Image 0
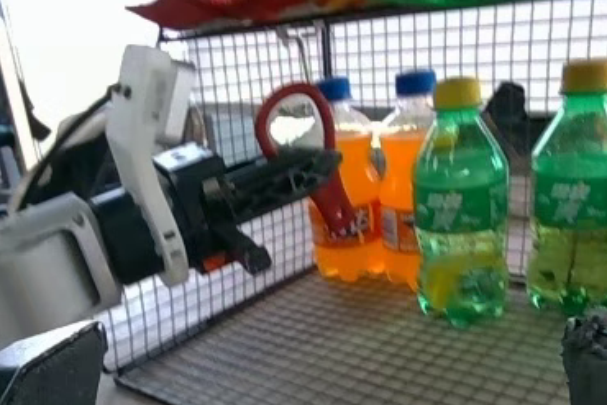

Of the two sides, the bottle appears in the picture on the right.
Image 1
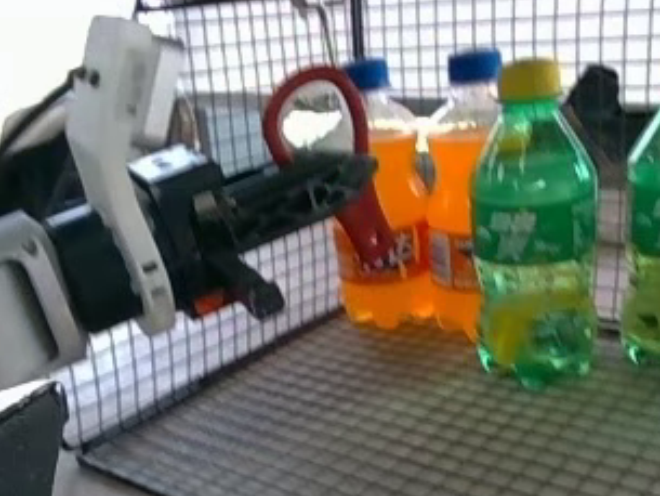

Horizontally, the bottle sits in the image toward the right.
